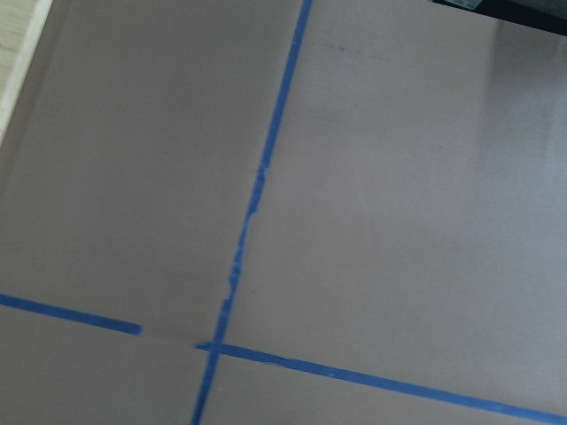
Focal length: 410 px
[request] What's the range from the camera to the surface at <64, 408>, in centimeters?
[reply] The depth is 37.2 centimeters.
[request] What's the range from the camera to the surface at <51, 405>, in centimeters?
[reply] The depth is 37.2 centimeters.
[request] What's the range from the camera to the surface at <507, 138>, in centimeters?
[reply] The depth is 43.1 centimeters.
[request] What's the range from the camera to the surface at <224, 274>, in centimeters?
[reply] The depth is 39.6 centimeters.
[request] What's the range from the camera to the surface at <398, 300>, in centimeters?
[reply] The depth is 40.4 centimeters.
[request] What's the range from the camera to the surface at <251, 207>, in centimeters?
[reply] The depth is 40.5 centimeters.
